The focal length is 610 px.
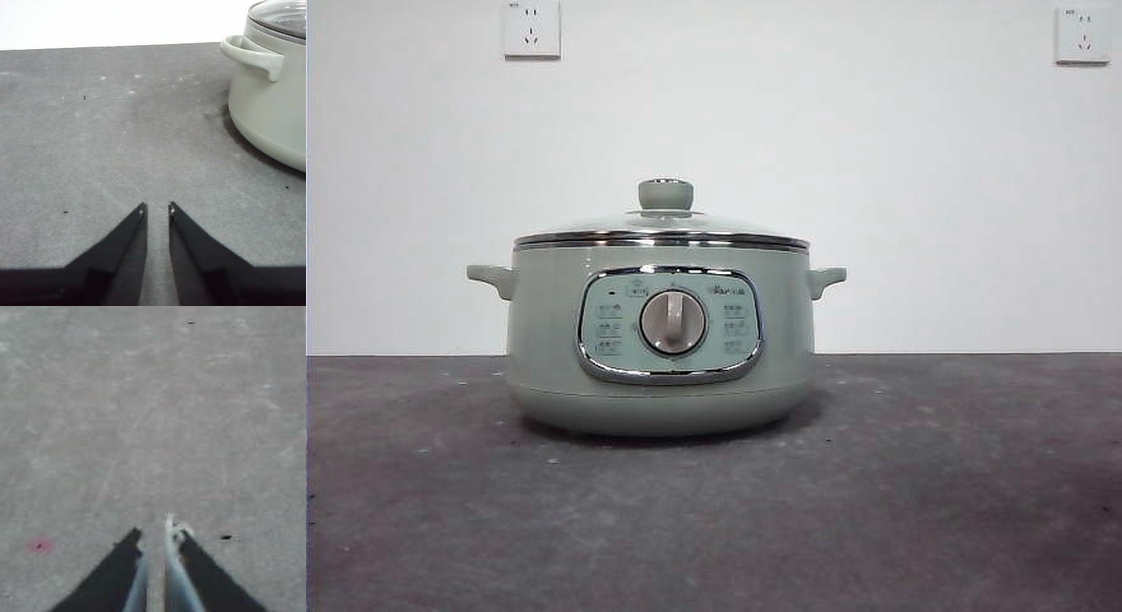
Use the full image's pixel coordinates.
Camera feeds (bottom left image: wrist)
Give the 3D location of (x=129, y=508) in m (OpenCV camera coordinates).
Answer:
(-0.012, 0.025, 0.313)

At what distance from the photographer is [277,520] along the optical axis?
0.30 metres

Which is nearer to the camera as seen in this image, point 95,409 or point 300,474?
point 300,474

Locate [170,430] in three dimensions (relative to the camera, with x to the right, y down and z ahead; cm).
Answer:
(1.0, -1.8, 36.7)

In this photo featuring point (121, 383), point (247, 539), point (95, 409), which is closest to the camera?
point (247, 539)

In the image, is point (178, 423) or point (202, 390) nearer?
point (178, 423)

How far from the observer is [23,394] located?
1.335 ft

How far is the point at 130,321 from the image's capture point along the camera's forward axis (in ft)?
1.61

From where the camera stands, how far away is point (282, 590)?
0.878ft

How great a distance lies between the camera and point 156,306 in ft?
1.69

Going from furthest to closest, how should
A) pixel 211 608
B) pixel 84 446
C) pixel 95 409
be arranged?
pixel 95 409 → pixel 84 446 → pixel 211 608

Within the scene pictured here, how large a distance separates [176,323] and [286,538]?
0.813 feet

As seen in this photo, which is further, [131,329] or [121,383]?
[131,329]

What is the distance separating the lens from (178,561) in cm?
11.1

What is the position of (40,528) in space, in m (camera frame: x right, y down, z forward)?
(-0.056, 0.034, 0.305)

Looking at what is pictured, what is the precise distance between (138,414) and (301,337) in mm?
157

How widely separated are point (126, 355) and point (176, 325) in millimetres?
62

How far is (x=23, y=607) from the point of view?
10.50 inches

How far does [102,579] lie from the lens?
0.337ft

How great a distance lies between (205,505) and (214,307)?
24.9cm

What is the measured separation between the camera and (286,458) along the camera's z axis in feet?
1.12

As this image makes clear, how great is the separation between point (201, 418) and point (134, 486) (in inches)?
2.92

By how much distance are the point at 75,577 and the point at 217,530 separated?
0.236ft
